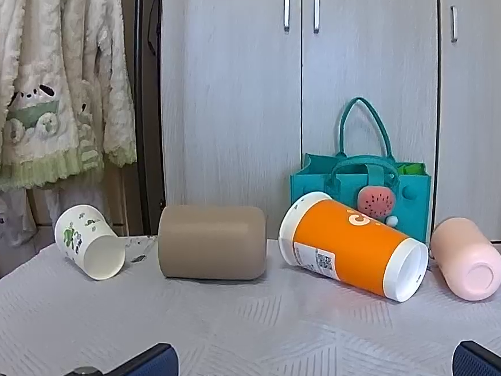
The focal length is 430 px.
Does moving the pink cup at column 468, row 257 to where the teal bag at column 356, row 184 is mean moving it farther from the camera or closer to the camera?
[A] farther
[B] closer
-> A
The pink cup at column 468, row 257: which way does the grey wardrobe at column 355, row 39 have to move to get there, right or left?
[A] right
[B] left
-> A
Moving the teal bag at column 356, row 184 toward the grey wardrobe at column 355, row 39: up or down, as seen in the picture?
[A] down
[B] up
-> B
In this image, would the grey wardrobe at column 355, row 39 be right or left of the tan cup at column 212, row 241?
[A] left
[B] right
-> B
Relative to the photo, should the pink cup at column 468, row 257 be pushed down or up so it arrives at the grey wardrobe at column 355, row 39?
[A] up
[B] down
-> A
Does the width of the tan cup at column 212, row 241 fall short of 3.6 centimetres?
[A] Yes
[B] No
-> B
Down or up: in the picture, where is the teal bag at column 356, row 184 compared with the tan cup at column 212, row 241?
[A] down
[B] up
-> B
